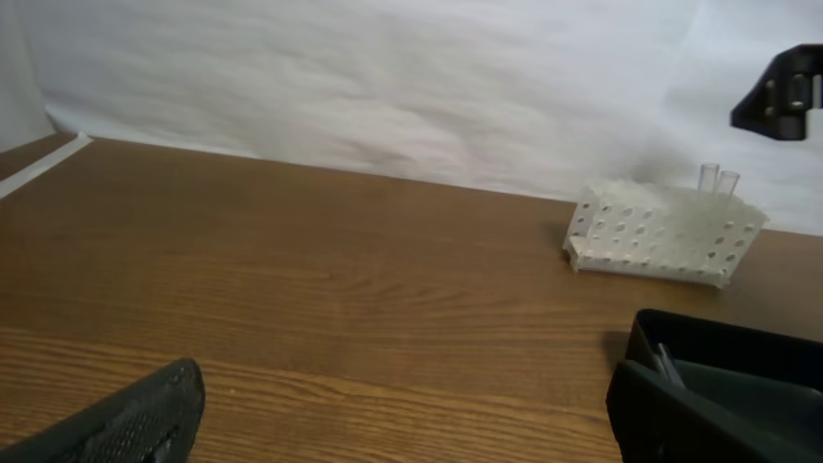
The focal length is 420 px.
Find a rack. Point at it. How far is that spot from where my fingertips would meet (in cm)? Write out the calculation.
Where the fingertips would meet: pixel (403, 386), depth ~ 9.6 cm
Rack: pixel (657, 232), depth ~ 45.3 cm
Ahead = object depth - fingertip depth = 45.3 - 9.6 = 35.7 cm
Right of the fingertips ~ 27.9 cm
Down from the fingertips ~ -3.6 cm
Distance = sqrt(ahead**2 + right**2 + down**2) = sqrt(35.7**2 + 27.9**2 + (-3.6)**2) = 45.5 cm
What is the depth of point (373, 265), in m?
0.440
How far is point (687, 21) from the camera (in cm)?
51.0
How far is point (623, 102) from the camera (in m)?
0.562
